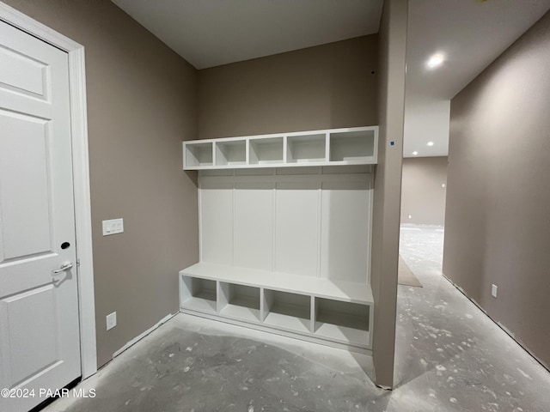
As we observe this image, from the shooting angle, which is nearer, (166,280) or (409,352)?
(409,352)

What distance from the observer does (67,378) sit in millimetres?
1578

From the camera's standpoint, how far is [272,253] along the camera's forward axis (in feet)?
8.52

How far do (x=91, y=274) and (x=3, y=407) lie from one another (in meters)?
0.77

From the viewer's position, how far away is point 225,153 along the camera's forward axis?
272 cm

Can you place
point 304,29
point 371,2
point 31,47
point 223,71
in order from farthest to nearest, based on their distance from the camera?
point 223,71
point 304,29
point 371,2
point 31,47

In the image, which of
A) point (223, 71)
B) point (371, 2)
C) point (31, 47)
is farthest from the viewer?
point (223, 71)

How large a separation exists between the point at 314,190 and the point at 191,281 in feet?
6.02

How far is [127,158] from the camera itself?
6.45 ft

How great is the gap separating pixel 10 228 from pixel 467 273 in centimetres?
457

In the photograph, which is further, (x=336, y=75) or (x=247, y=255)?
(x=247, y=255)

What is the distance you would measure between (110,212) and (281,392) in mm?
1877

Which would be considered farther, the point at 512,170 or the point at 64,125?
the point at 512,170

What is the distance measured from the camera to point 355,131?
6.66ft

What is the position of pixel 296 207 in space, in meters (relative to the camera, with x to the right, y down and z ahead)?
(0.24, 0.01, 2.48)

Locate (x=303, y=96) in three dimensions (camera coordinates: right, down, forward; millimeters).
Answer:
(305, -1162, 2412)

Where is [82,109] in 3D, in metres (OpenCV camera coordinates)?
(-1.37, -0.69, 1.62)

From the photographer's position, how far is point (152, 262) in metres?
2.25

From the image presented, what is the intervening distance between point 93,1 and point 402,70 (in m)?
2.27

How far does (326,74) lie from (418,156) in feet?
28.5

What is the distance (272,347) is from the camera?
2.06 meters

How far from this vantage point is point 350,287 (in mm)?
2230

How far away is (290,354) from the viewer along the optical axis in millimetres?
1979
